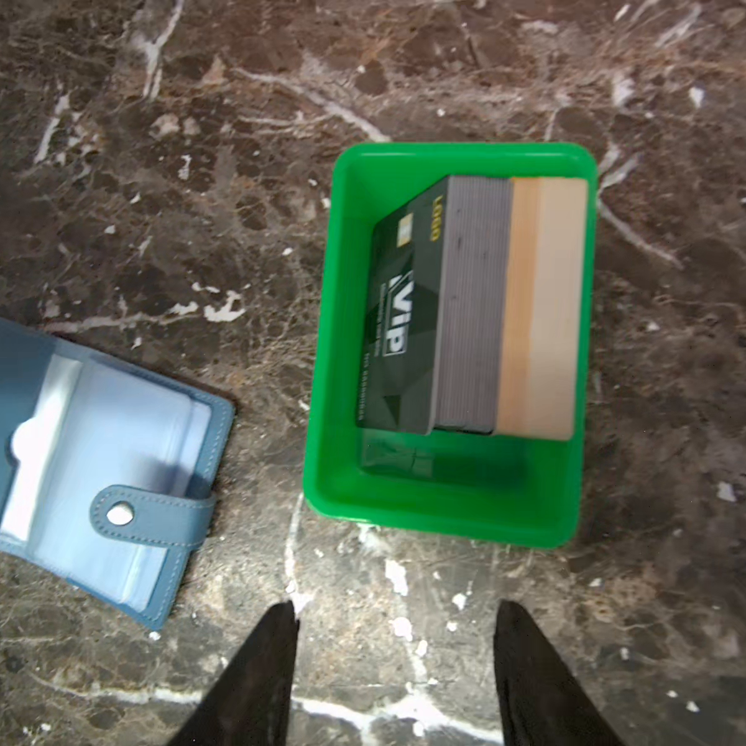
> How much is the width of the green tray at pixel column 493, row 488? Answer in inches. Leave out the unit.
3.7
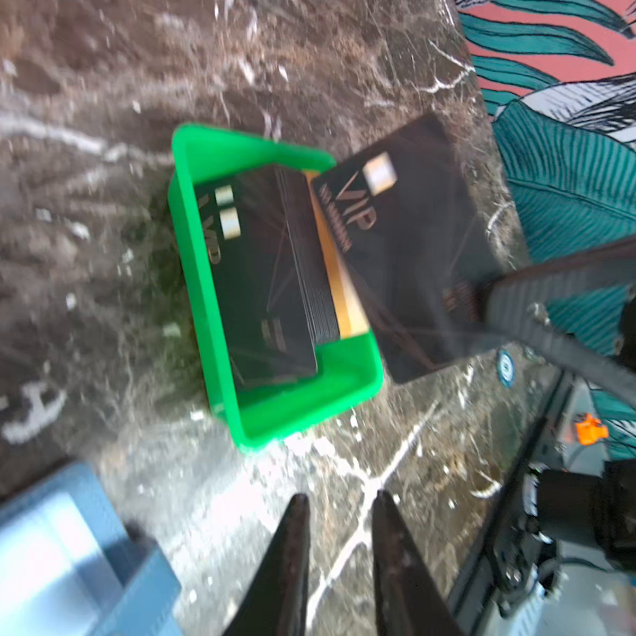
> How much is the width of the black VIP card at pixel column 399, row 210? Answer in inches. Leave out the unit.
2.0
